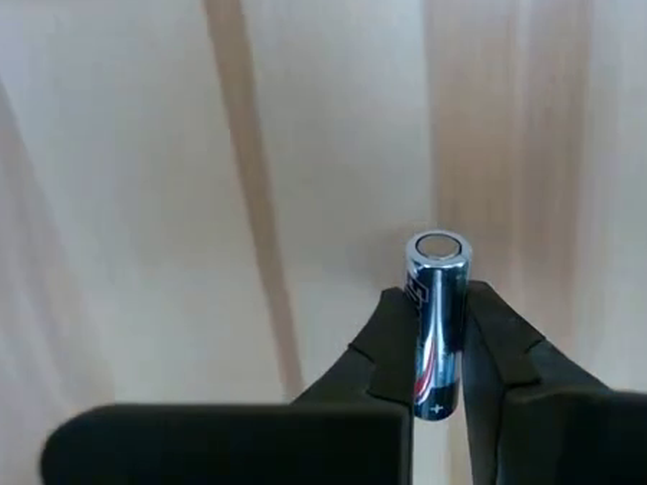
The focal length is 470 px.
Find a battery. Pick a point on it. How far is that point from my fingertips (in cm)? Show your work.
Where the fingertips would meet: pixel (420, 309), depth ~ 10.9 cm
Battery: pixel (436, 248), depth ~ 9.8 cm
Forward = object depth - fingertip depth = 9.8 - 10.9 = -1.1 cm
Right of the fingertips ~ 0.2 cm
Down from the fingertips ~ -1.5 cm
Total distance = sqrt(forward**2 + right**2 + down**2) = sqrt((-1.1)**2 + 0.2**2 + (-1.5)**2) = 1.9 cm
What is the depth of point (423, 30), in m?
0.096
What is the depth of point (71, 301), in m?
0.113
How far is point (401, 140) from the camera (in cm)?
10.4
